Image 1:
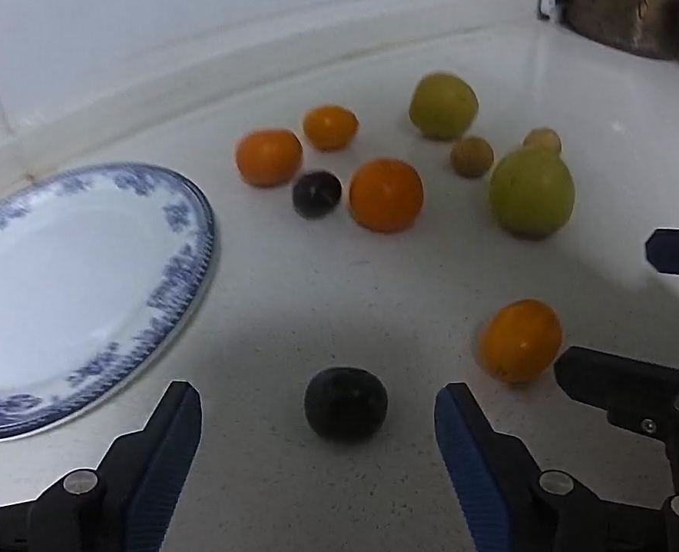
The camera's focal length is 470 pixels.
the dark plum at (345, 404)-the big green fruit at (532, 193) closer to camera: the dark plum
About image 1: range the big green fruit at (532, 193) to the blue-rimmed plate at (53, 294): 10.4 in
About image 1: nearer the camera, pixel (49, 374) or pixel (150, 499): pixel (150, 499)
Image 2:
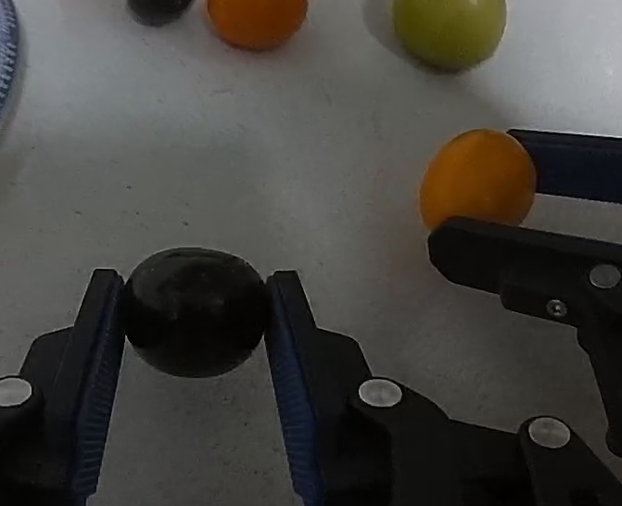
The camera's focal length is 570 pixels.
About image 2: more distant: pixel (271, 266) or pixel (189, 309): pixel (271, 266)
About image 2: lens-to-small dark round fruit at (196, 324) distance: 4.1 in
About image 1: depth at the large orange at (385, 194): 9.4 in
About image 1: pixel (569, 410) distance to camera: 7.0 in
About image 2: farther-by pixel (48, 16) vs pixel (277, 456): 2.4 in
